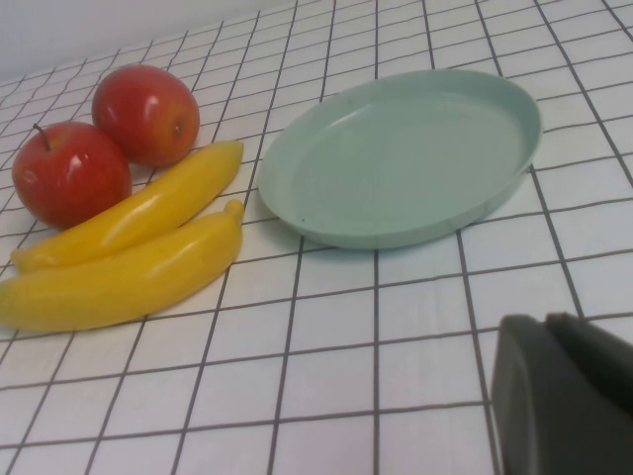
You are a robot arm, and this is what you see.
### From the camera, how far is the point at [118, 385]?
1. 63.7cm
2. 9.6cm
3. 33.9cm
4. 18.1cm
3

### If I drew a straight line from the point at [486, 213] to the point at [44, 169], how long would it be?
1. 99.3cm
2. 66.1cm
3. 44.0cm
4. 29.3cm
4

### Measure the straight-line distance from the point at [118, 385] to the point at [195, 138].
1. 9.9cm
2. 23.8cm
3. 36.7cm
4. 15.4cm
2

